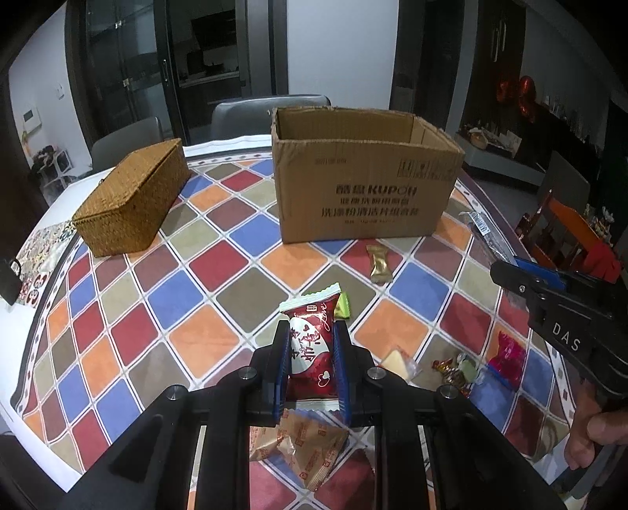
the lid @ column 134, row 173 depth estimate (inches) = 12.7
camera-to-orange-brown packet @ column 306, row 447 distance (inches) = 5.8
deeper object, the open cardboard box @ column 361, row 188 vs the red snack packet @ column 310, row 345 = open cardboard box
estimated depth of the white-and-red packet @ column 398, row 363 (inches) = 8.5
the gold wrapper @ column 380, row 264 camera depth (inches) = 11.7
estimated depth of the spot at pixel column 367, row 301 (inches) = 10.8
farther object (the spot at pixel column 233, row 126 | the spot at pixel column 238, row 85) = spot at pixel column 238, row 85
